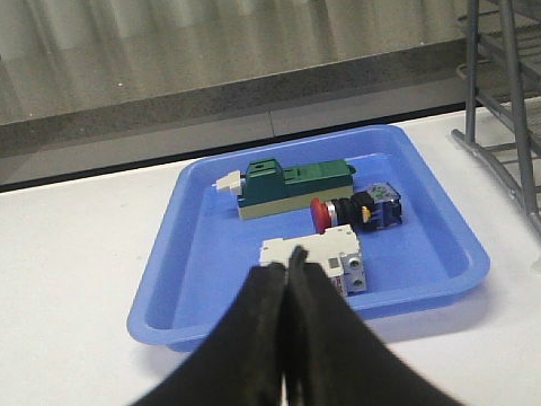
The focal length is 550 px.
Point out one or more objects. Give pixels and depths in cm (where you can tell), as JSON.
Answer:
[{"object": "white block", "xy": [319, 261]}, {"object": "button", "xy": [356, 211], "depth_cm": 48.6}, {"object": "green block", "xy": [295, 183], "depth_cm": 54.9}]

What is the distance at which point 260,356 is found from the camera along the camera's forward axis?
0.276 ft

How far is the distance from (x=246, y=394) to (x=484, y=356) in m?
0.31

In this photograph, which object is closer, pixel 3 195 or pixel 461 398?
pixel 461 398

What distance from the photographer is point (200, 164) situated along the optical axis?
0.65 m

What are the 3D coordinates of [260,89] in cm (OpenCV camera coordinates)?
(-1.2, -14.6, 70.8)

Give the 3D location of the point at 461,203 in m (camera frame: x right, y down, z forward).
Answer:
(0.177, 0.000, 0.510)

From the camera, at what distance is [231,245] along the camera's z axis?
0.52 meters

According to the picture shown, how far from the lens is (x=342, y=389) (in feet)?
0.24

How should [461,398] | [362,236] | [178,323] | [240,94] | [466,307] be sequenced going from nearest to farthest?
[461,398], [466,307], [178,323], [362,236], [240,94]

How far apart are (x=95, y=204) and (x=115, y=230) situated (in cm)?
8.9

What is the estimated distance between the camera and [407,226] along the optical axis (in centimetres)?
48.9

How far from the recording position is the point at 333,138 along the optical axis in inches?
25.16

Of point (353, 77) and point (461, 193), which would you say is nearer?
point (461, 193)

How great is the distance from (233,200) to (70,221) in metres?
0.20

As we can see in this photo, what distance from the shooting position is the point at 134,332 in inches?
15.50

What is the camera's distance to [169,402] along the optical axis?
0.07m

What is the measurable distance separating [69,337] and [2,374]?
0.05 metres
